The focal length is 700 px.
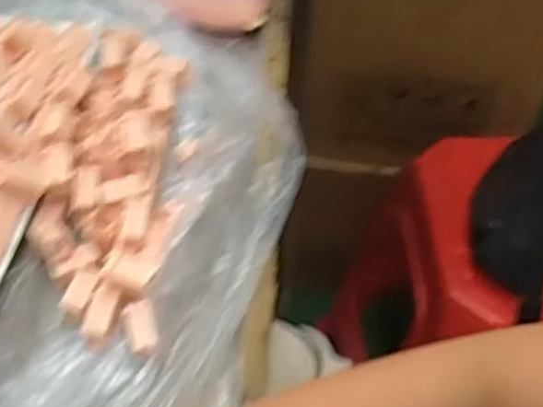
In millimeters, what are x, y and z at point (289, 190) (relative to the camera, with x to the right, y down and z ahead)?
(12, -9, 544)

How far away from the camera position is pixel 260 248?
1.703 feet

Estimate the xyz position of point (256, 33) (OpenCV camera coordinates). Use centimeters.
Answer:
(-1.7, -16.3, 71.6)

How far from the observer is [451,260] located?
0.799m

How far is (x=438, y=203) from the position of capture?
82.9cm

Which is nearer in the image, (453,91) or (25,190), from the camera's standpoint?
(25,190)

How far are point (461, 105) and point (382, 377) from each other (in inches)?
27.68

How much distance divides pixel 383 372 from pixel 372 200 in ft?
2.555

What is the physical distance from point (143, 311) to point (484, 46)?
24.92 inches

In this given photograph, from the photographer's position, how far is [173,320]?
1.610 ft

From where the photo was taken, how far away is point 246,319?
47.8cm

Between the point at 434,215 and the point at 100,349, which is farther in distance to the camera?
the point at 434,215

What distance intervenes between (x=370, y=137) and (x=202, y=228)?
556 mm

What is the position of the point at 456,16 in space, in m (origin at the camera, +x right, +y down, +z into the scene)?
(0.215, -0.218, 0.907)

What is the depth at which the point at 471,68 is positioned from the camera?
0.962 m

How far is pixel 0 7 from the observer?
714 mm

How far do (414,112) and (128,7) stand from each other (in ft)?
1.484

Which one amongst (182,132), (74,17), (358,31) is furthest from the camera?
(358,31)

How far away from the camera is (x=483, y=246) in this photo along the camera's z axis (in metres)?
0.753

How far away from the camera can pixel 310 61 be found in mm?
954

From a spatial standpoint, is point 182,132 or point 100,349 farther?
point 182,132

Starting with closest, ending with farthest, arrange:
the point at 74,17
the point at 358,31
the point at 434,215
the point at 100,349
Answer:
the point at 100,349 → the point at 74,17 → the point at 434,215 → the point at 358,31

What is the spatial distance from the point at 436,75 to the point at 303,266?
44.1cm
